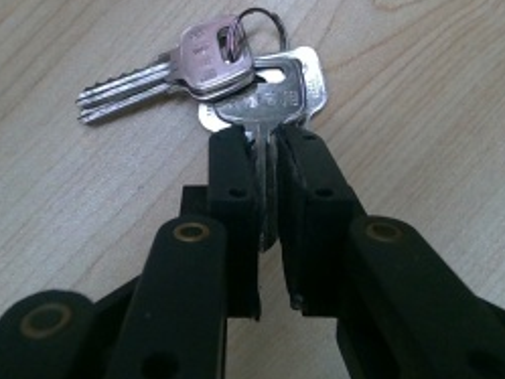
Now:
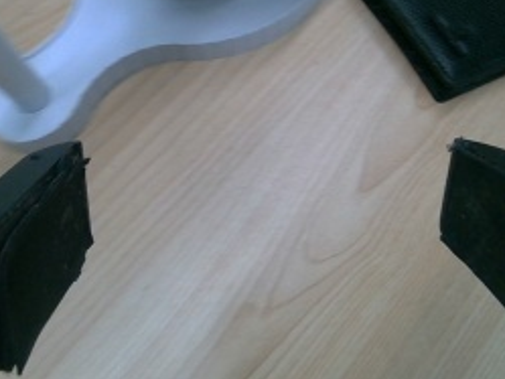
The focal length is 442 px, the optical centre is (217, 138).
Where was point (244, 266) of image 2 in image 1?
[274, 10]
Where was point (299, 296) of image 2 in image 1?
[357, 58]
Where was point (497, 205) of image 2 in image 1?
on the gripper
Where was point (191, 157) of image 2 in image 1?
out of view
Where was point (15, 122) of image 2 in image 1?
out of view
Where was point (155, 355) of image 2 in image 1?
[131, 134]
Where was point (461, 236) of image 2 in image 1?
on the gripper
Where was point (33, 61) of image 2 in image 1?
out of view
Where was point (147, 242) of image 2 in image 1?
out of view
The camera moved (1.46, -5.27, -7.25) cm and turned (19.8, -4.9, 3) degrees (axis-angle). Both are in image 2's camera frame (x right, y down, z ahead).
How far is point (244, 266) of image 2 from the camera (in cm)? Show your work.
Same point in image 1: (274, 10)
Lens distortion: small
With the camera's turn undone = (274, 10) rotated by (-19.8, 4.9, -3) degrees = (308, 162)
Disparity in y = 162 - 266 = -104 px
Pixels from centre = 162 - 138 = 24 px
Depth = (focal length · move down - pixels from centre · move ahead) / disparity = (442 · (-5.27) - 24 · (-7.25)) / (-104) = (-2329.34 - (-174)) / (-104) = -2155.34 / (-104) = 20.7 cm
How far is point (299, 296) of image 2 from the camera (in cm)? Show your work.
Same point in image 1: (357, 58)
Lens distortion: small
With the camera's turn undone = (357, 58) rotated by (-19.8, 4.9, -3) degrees = (399, 204)
Disparity in x = 399 - 299 = 100 px
Pixels from centre = 399 - 217 = 182 px
Depth = (focal length · move right - pixels from centre · move ahead) / disparity = (442 · 1.46 - 182 · (-7.25)) / 100 = (645.32 - (-1319.5)) / 100 = 1964.82 / 100 = 19.6 cm
